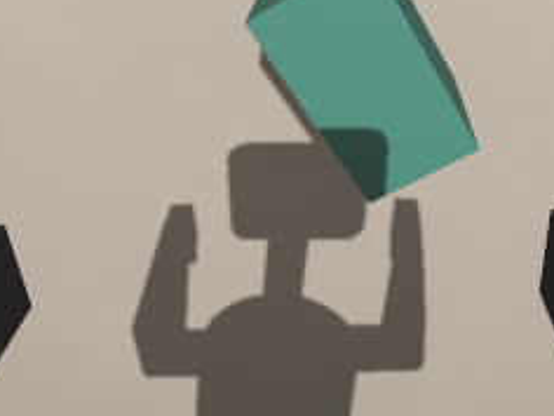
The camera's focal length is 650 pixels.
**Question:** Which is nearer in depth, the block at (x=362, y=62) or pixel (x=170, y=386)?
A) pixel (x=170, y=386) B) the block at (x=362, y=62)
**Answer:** B

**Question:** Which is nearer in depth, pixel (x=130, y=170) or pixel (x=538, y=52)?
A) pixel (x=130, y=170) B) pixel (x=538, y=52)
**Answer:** B

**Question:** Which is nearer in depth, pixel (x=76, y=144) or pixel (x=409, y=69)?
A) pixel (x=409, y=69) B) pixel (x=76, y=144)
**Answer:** A

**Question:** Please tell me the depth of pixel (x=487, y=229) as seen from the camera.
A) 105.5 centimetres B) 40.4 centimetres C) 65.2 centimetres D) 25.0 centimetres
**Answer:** D

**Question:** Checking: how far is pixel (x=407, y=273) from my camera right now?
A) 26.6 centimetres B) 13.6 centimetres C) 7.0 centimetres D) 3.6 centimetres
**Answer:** A

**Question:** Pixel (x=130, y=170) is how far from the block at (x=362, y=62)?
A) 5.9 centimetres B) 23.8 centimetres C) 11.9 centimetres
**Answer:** C

